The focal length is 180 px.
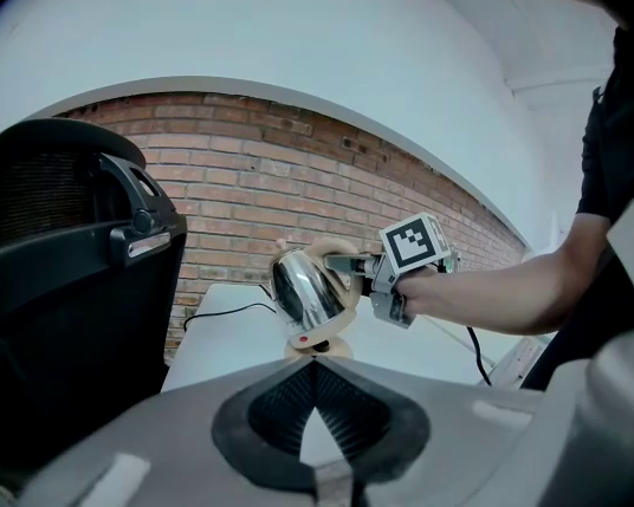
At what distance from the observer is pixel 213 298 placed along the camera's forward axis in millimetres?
520

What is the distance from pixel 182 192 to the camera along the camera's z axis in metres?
0.53

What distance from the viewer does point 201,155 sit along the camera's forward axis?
1.732 feet

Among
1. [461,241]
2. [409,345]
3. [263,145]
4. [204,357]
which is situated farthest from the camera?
[461,241]

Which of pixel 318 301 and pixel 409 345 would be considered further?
pixel 409 345

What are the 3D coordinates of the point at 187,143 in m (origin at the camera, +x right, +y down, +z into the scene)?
(-0.453, -0.399, 0.500)

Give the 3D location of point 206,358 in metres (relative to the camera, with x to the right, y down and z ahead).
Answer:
(-0.222, 0.207, 0.285)

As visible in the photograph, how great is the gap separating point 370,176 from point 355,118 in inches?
10.08

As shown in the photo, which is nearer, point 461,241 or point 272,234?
point 272,234

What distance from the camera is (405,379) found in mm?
63

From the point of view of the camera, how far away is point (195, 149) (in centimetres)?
51.6

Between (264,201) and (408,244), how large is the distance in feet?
1.81

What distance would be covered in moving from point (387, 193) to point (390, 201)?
0.147 feet

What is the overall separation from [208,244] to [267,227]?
0.23 meters

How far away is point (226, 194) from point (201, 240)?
0.19 meters

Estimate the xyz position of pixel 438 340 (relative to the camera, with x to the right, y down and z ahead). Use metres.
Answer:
(0.394, 0.277, 0.472)

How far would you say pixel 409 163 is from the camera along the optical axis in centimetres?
80.3

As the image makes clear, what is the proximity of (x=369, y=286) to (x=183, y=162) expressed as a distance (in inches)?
27.99

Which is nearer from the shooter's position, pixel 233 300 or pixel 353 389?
pixel 353 389

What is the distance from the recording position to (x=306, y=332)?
303mm

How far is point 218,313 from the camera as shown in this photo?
17.43 inches

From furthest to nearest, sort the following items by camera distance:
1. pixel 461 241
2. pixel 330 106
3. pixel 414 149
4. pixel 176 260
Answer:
pixel 461 241 > pixel 414 149 > pixel 330 106 > pixel 176 260

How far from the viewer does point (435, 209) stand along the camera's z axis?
92.8 centimetres
